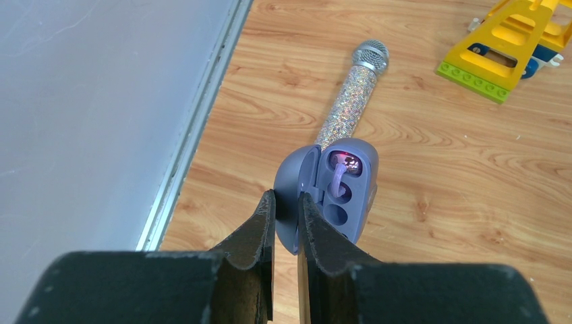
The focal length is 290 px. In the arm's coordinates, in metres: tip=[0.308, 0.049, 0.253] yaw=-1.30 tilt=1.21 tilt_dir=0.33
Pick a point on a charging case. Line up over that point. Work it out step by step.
Charging case: pixel (351, 196)
Spot straight below the gripper: (315, 236)
Offset right in the picture: about 0.033 m
Offset up in the picture: about 0.001 m
Picture right, in the arm's axes = (cos(yaw), sin(yaw)) = (cos(-1.30), sin(-1.30)) = (0.267, -0.964)
Picture up, in the arm's axes = (-sin(yaw), cos(yaw)) = (0.964, 0.267)
Move = offset right * picture right + offset up * picture up = 0.033 * (0.267, -0.964) + 0.001 * (0.964, 0.267) = (0.010, -0.032) m
Target = tip + move = (0.308, 0.049) + (0.010, -0.032) = (0.318, 0.017) m
Length of the move = sqrt(0.010^2 + (-0.032)^2) = 0.034 m
Lined up before the move (within 0.02 m)? 0.034 >= 0.02, so no
